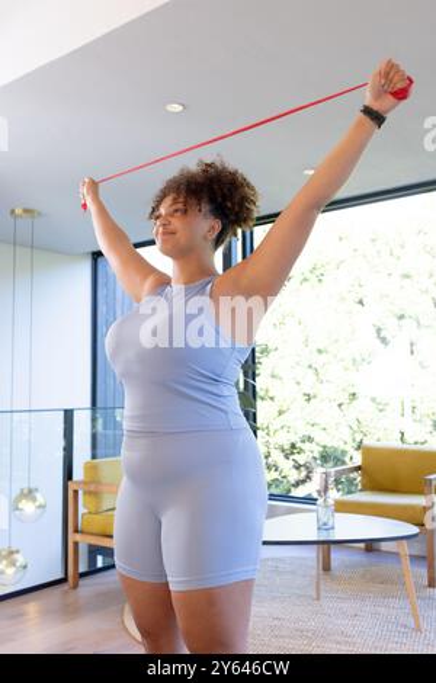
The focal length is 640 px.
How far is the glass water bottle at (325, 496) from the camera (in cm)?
311.9
